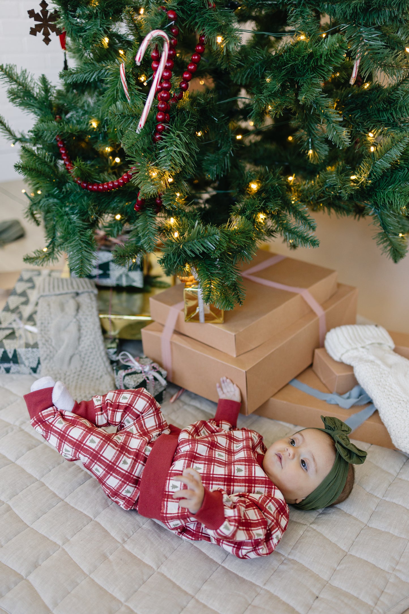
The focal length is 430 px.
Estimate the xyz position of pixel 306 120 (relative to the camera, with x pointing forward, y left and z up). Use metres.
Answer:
(1.00, -0.24, 0.43)

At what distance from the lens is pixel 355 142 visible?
3.78 feet

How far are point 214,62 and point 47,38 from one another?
0.40m

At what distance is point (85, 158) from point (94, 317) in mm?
482

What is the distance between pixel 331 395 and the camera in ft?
3.86

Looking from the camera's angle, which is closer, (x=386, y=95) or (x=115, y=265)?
(x=386, y=95)

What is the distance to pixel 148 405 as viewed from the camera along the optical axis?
1070mm

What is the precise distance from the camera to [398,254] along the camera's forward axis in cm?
112

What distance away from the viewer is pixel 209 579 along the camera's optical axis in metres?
0.82

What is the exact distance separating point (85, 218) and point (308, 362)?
2.51 ft

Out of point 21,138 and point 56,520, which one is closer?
point 56,520

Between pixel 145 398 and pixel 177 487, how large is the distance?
9.7 inches

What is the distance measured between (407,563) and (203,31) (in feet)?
3.67

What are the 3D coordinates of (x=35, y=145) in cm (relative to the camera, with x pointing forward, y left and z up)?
(113, 44, 42)

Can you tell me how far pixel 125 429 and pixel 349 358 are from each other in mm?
623

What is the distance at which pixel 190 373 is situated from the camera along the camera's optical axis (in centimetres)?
124

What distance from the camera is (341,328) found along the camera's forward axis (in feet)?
4.11

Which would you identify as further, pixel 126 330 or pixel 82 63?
pixel 126 330

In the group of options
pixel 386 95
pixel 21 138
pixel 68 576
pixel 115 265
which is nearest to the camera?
pixel 68 576

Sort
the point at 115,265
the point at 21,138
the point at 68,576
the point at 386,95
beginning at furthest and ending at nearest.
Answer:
the point at 115,265, the point at 21,138, the point at 386,95, the point at 68,576

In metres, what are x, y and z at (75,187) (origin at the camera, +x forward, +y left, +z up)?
(1.10, 0.33, 0.30)

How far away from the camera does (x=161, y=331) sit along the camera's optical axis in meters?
1.26

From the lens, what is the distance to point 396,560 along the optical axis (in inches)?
33.2
